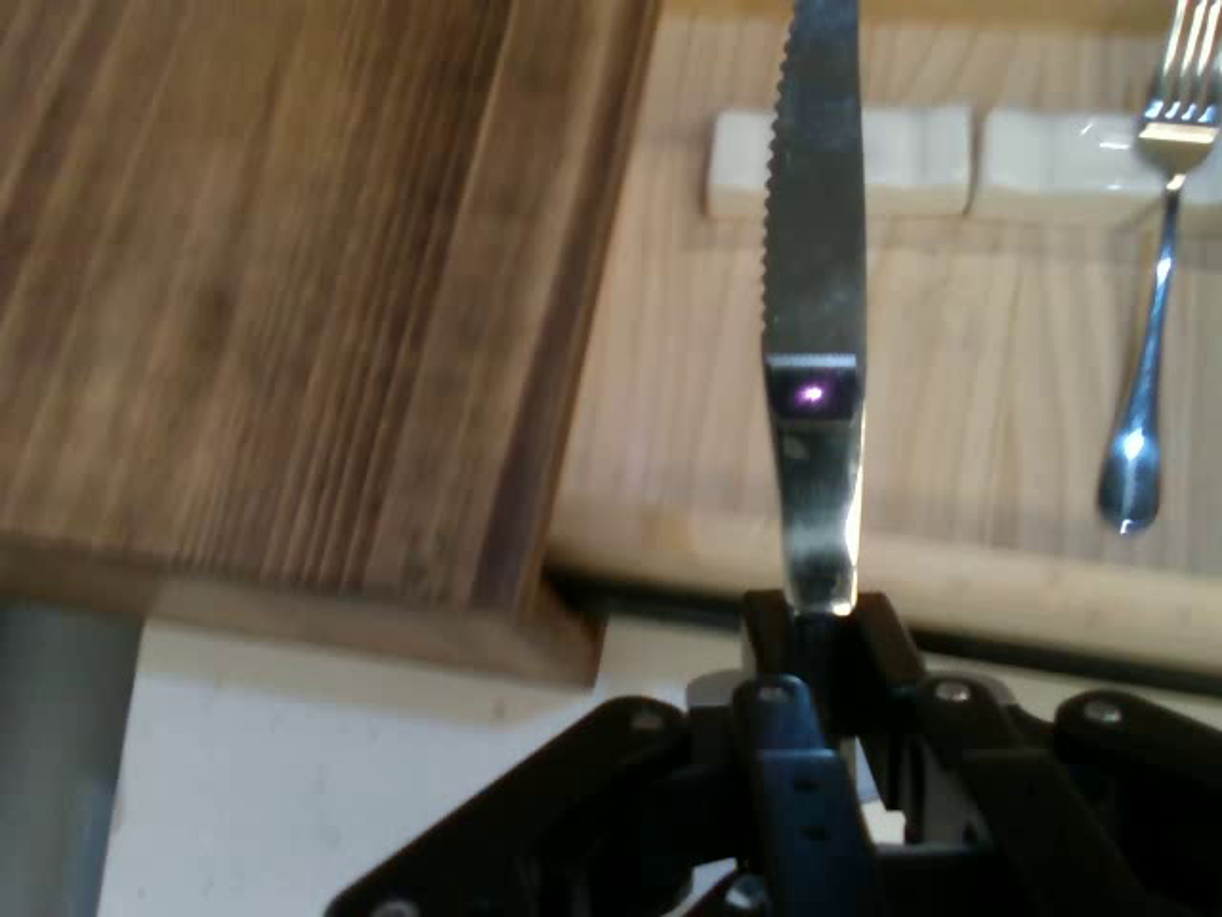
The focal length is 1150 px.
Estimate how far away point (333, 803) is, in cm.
45.9
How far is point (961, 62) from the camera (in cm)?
50.3
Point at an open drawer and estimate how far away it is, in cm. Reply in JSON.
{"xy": [955, 381], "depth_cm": 45.6}
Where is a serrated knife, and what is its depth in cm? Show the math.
Pixel: (816, 287)
Edges: (764, 321), (865, 321)
Apparent size = 865 − 764 = 101 px
Actual size ≈ 1.3 cm
Depth = focal length × actual size ÷ apparent size = 1150 × 1.3 ÷ 101 = 14.8 cm
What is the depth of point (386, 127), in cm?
40.4
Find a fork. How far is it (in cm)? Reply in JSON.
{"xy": [1133, 449], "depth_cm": 43.4}
